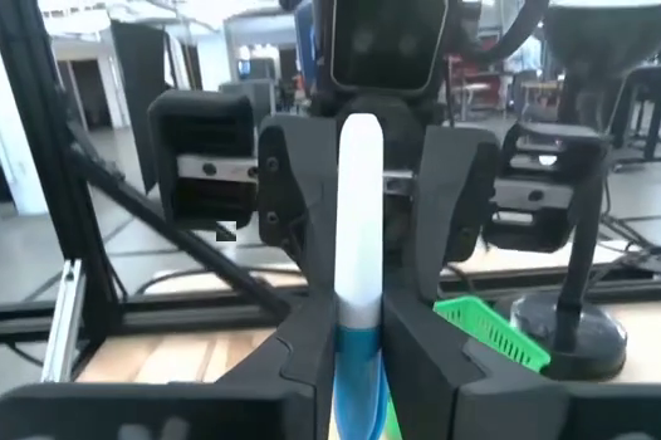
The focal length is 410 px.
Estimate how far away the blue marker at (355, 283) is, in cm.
9.4
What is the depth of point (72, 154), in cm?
41.7
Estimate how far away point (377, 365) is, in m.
0.097
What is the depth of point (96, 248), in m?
0.465
